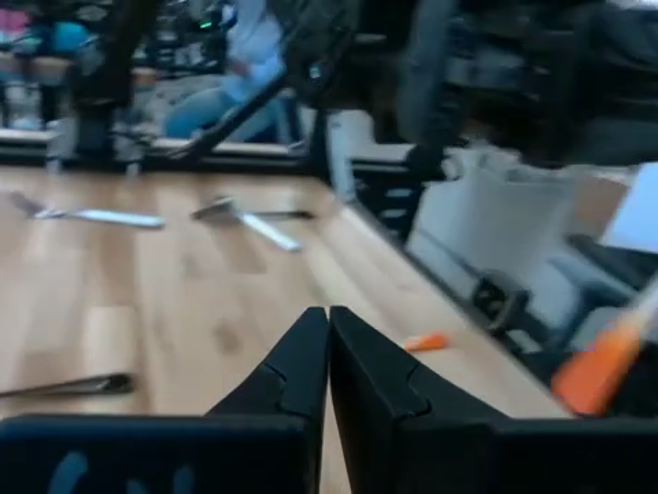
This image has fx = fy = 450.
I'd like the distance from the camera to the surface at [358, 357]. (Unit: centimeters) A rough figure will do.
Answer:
8cm
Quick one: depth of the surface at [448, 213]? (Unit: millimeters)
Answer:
3428mm
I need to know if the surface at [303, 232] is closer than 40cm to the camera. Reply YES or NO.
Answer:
NO
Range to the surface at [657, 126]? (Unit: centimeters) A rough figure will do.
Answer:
17cm
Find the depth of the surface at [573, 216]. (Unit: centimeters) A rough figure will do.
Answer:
389cm
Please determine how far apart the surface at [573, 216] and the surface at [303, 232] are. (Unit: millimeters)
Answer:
3911mm
